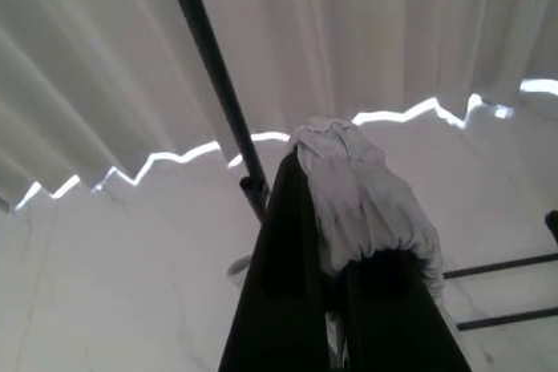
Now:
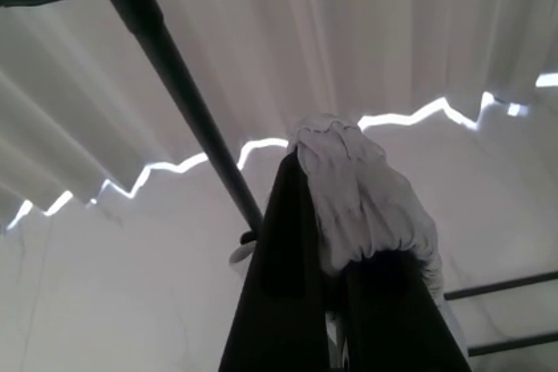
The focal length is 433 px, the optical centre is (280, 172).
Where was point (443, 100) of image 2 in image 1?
[433, 100]
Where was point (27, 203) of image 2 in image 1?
[36, 185]
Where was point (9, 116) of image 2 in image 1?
[28, 96]
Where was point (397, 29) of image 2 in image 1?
[391, 29]
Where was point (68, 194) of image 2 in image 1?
[75, 178]
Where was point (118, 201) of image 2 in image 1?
[124, 187]
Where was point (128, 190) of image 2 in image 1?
[132, 178]
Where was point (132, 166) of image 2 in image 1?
[137, 154]
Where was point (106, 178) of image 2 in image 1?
[113, 165]
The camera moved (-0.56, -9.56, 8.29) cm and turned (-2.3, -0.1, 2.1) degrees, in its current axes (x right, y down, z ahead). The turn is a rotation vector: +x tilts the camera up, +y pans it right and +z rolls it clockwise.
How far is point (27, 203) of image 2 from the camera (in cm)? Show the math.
In image 1: (36, 185)
Lens distortion: small
With the camera's turn undone = (36, 185) rotated by (2.3, 0.1, -2.1) degrees = (38, 177)
Disparity in y = 177 - 203 = -26 px
Pixels from centre = 177 - 172 = 5 px
Depth = (focal length × move down - pixels from centre × move ahead) / disparity = (433 × (-9.56) - 5 × 8.29) / (-26) = (-4139.48 - 41.45) / (-26) = -4180.93 / (-26) = 160.8 cm
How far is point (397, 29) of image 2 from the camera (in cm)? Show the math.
In image 1: (391, 29)
Lens distortion: small
With the camera's turn undone = (391, 29) rotated by (2.3, 0.1, -2.1) degrees = (388, 5)
Disparity in y = 5 - 29 = -24 px
Pixels from centre = 5 - 172 = -167 px
Depth = (focal length × move down - pixels from centre × move ahead) / disparity = (433 × (-9.56) - (-167) × 8.29) / (-24) = (-4139.48 - (-1384.43)) / (-24) = -2755.05 / (-24) = 114.8 cm
